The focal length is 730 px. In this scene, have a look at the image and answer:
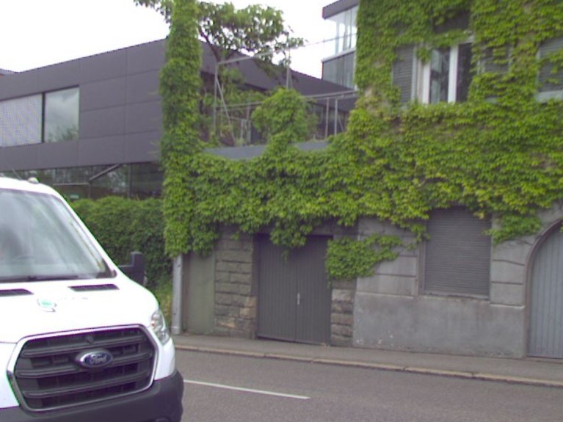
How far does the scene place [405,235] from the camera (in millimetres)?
12680

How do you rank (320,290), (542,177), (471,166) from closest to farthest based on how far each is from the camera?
(542,177) < (471,166) < (320,290)

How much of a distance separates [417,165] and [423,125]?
67cm

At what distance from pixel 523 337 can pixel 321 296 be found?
4048mm

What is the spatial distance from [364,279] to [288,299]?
2.01 meters

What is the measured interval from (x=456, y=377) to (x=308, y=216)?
14.7ft

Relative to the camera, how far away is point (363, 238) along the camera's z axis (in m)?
13.2

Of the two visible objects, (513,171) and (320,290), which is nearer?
(513,171)

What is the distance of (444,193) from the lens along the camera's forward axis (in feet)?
39.7

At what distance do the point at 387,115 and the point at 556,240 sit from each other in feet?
11.5

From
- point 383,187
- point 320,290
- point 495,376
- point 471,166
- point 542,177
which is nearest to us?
point 495,376

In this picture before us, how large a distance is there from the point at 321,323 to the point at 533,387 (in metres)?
5.26

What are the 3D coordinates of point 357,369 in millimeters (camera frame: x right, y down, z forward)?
(1161, 2352, 11063)

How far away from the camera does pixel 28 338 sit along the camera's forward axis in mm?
4964

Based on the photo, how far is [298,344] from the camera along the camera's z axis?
545 inches

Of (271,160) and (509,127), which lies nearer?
(509,127)

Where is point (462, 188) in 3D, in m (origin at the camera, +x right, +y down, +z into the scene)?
(2.91, -0.34, 12.00)

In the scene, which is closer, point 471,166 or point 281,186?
point 471,166

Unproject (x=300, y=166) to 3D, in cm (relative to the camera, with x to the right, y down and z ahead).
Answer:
(35, -80, 1376)

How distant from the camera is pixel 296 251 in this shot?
47.2 feet

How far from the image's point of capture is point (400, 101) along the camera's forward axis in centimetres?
1285

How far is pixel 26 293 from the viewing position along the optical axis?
5.11 m

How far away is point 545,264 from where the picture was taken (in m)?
11.4
